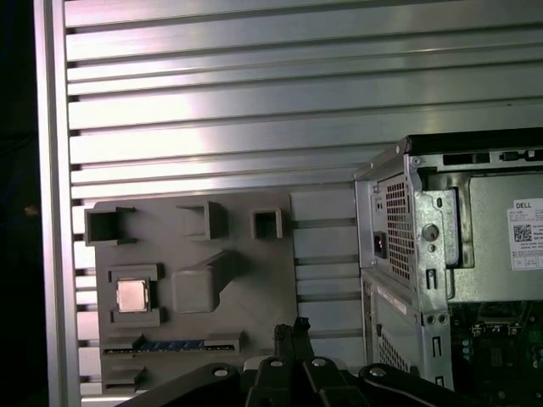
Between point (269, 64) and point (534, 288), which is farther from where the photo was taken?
point (269, 64)

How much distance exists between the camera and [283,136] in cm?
37.1

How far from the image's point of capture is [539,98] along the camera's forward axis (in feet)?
1.167

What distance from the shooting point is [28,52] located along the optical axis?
4.329ft

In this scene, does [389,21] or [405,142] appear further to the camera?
[389,21]

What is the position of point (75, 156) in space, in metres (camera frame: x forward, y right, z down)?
(0.385, -0.225, -0.060)

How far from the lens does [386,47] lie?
366mm

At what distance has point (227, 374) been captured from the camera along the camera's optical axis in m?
0.104

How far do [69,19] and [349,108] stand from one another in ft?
1.118

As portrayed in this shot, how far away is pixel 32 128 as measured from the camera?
1.304 m

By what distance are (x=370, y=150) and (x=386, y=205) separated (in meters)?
0.092

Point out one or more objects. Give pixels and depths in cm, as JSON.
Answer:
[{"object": "cpu", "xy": [132, 296], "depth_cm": 35.5}]

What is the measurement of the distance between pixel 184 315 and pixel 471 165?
306 millimetres

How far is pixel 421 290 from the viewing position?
0.190 metres

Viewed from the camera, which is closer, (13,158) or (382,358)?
(382,358)

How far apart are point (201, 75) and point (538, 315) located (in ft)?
1.427

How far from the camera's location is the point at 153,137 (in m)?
0.380

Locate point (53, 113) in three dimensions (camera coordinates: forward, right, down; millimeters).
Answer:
(388, -253, -111)
